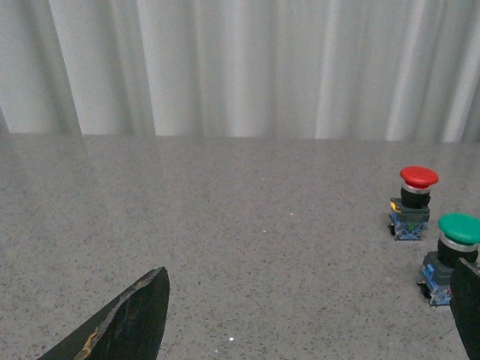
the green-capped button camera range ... 27.3cm
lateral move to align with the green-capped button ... right 14.7cm
